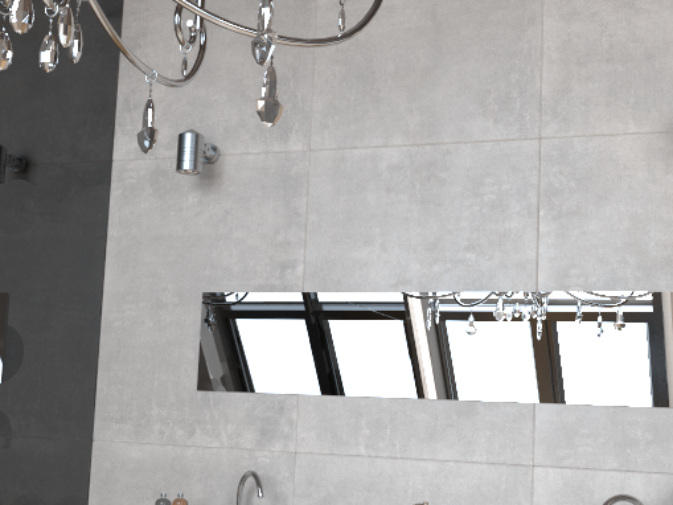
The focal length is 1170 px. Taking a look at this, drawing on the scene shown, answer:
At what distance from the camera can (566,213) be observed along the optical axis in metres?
4.06

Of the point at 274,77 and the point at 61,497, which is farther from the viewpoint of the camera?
the point at 61,497

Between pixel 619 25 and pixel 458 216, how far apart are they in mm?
852

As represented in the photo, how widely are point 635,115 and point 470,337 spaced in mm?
939

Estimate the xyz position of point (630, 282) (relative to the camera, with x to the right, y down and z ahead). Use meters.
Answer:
(0.98, 0.10, 3.95)

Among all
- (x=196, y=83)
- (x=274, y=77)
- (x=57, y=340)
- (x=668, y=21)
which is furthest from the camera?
(x=196, y=83)

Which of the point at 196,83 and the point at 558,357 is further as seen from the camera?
the point at 196,83

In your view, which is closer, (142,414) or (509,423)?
(509,423)

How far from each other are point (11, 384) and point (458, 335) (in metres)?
1.58

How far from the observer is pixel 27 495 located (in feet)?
13.7

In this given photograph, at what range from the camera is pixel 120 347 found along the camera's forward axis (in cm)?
459

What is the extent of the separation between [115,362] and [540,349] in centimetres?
167

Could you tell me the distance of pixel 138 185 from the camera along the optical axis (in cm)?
468

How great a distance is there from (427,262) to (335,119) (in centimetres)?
66

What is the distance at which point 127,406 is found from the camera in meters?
4.54

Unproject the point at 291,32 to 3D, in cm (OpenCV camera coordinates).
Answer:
(-18, -85, 455)

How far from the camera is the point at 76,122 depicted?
450 centimetres

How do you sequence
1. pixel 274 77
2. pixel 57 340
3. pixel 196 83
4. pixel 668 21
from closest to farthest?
pixel 274 77 → pixel 668 21 → pixel 57 340 → pixel 196 83

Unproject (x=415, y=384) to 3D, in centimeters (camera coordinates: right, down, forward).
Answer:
(28, 46, 414)

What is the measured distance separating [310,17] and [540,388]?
166cm

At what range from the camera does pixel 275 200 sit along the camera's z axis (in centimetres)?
445

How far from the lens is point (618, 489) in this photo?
3852mm

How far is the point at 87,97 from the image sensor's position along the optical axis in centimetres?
458
